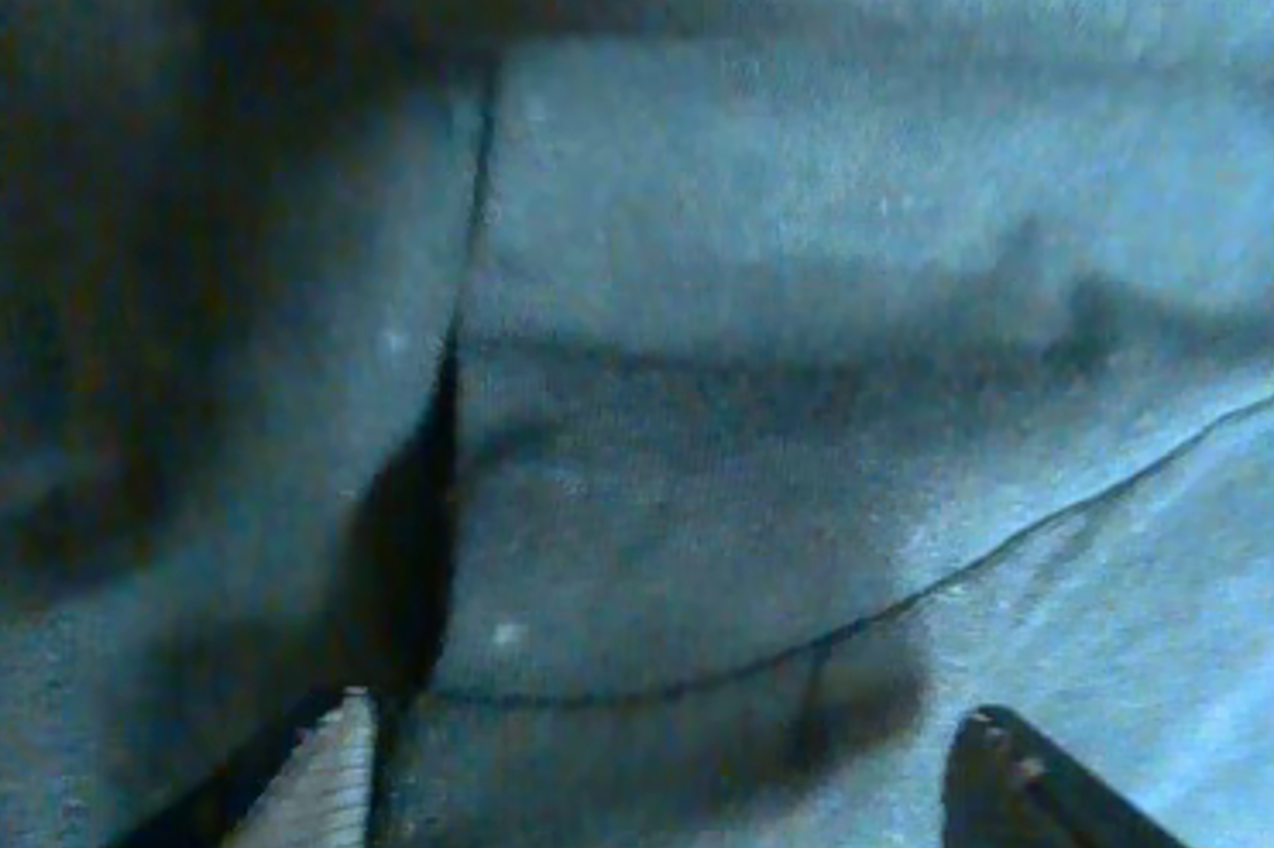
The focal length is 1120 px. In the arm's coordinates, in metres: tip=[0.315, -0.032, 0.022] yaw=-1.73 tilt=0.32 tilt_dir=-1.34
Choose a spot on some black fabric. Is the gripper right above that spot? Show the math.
Black fabric: pixel (997, 163)
Spot straight below the gripper: (574, 551)
Error right in the picture ≈ 0.050 m
Error up in the picture ≈ 0.041 m
Picture right, in the arm's axes = (cos(yaw), sin(yaw)) = (cos(-1.73), sin(-1.73)) = (-0.159, -0.987)
Picture up, in the arm's axes = (-sin(yaw), cos(yaw)) = (0.987, -0.159)
Move = error right * picture right + error up * picture up = 0.050 * (-0.159, -0.987) + 0.041 * (0.987, -0.159) = (0.033, -0.056) m
Goal = tip + move = (0.315, -0.032) + (0.033, -0.056) = (0.348, -0.088) m
Distance to move = sqrt(0.033^2 + (-0.056)^2) = 0.065 m
Lined up (within 0.02 m)? 0.065 >= 0.02, so no
